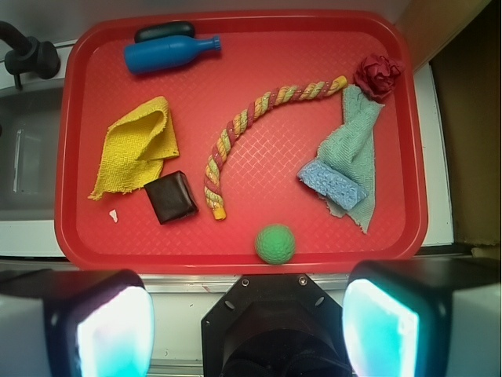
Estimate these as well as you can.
1. How about the dimpled mint-green ball, does it exceed 2 cm across? Return a boolean.
True
2. Which one's nearer, the dimpled mint-green ball or the red plastic tray?
The dimpled mint-green ball.
